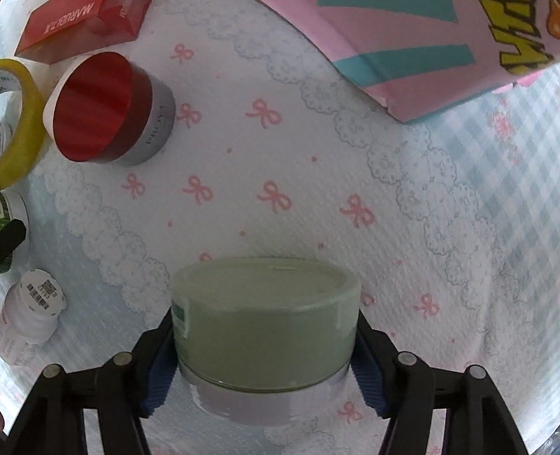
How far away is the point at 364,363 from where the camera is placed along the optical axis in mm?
84

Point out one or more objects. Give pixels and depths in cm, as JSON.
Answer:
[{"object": "green jar", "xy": [266, 323], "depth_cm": 6.8}]

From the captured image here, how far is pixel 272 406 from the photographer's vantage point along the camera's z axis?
0.230 ft

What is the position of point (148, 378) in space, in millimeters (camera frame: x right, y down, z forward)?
(-40, 46, 64)

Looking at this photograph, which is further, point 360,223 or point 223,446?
point 223,446

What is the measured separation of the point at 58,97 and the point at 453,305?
23.5 centimetres

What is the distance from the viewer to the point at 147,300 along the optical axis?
13.7 centimetres

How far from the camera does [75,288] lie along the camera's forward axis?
0.142 m

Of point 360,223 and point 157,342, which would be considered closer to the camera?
point 157,342

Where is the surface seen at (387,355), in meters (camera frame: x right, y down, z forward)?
(0.038, 0.043, 0.078)

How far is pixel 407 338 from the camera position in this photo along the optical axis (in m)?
0.121

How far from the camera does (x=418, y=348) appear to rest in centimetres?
12.0

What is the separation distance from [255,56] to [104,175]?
4.33 inches

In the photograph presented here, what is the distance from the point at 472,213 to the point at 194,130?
0.149m

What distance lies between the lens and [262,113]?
119 mm

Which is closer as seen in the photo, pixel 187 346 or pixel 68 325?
pixel 187 346

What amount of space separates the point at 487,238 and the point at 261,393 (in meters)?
0.131

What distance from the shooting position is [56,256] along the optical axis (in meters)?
0.141
